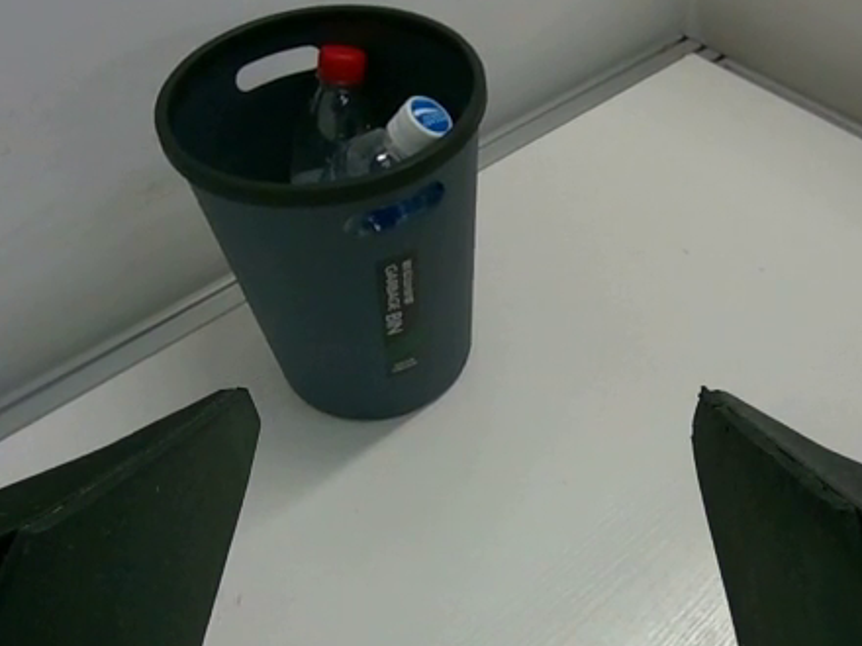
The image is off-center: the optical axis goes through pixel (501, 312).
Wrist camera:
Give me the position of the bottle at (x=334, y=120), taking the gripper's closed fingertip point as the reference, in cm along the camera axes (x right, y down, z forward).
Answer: -10.9, -15.2, 38.4
